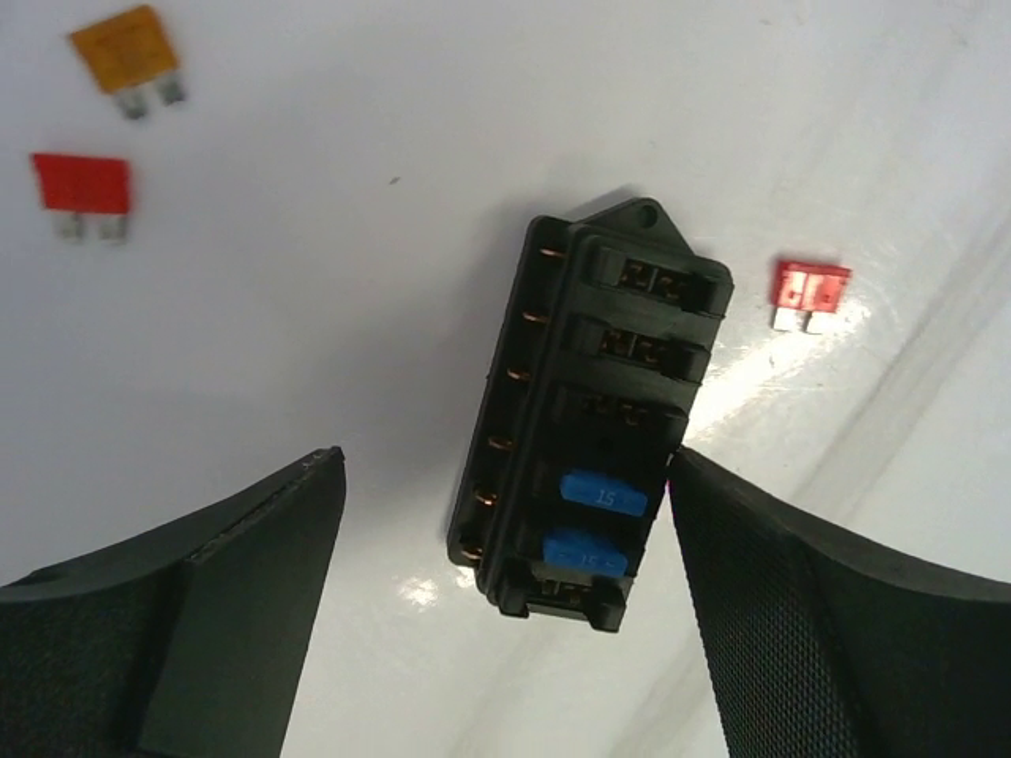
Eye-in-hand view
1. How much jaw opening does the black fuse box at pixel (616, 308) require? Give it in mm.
47mm
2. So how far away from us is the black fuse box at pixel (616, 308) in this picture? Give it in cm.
13.8cm
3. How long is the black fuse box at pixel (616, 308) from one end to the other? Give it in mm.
102mm
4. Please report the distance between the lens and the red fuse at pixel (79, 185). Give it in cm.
13.9cm
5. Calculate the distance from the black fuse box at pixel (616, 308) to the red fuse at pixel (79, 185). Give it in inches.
4.9in
